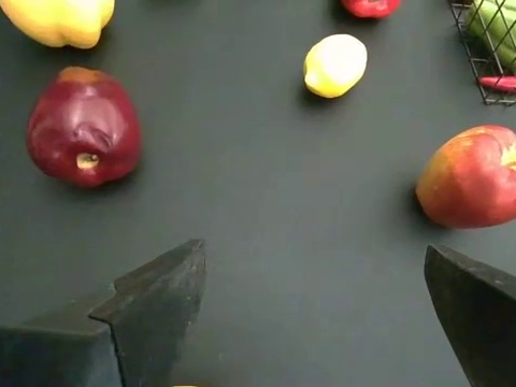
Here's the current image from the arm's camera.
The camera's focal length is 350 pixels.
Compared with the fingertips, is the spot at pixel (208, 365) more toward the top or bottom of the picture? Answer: bottom
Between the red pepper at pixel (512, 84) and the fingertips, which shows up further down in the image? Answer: the fingertips
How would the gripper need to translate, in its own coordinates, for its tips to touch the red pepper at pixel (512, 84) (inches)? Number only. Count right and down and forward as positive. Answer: (+9.1, -1.4, +11.8)
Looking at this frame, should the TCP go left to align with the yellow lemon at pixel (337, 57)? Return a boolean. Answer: false
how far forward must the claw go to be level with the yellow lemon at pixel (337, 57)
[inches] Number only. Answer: 9.0
